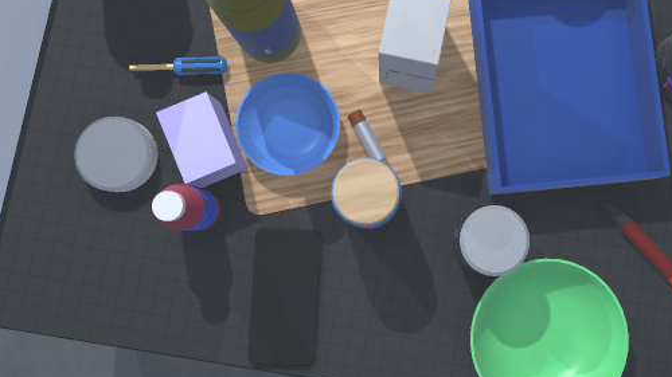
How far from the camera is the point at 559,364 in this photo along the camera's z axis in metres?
0.93

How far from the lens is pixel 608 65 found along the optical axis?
94.1 cm

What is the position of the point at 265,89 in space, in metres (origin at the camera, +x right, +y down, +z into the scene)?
(-0.081, -0.116, 0.947)

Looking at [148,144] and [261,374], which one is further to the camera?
[261,374]

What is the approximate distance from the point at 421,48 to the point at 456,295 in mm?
310

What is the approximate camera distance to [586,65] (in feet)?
3.09

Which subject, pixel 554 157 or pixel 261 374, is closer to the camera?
pixel 554 157

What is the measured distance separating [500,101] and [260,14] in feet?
1.07

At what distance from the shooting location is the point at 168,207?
32.59 inches

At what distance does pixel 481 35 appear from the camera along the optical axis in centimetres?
89.2

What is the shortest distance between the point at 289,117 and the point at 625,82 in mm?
408

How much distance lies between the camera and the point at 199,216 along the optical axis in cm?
87.0

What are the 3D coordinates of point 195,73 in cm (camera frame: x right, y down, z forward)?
(-16.3, -13.6, 95.8)

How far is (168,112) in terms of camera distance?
2.924ft

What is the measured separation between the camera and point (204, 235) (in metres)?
0.96

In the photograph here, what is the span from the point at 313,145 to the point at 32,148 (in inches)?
12.80
